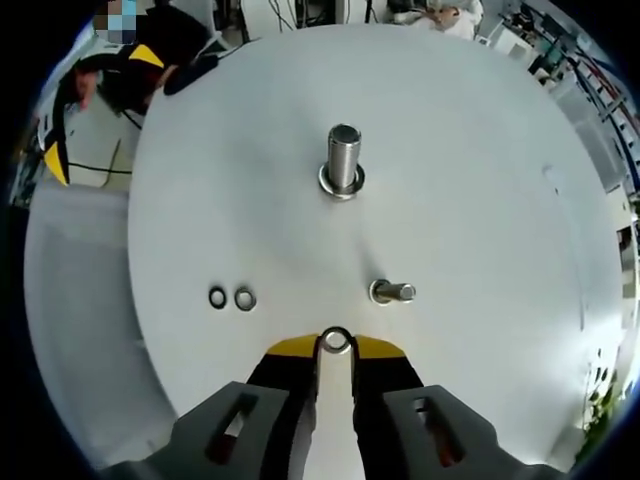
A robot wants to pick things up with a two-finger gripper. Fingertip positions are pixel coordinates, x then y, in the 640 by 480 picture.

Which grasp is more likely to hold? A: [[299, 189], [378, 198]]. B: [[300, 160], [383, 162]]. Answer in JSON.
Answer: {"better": "B", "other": "slips"}

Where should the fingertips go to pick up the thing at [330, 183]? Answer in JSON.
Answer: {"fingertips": [[311, 163], [372, 166]]}

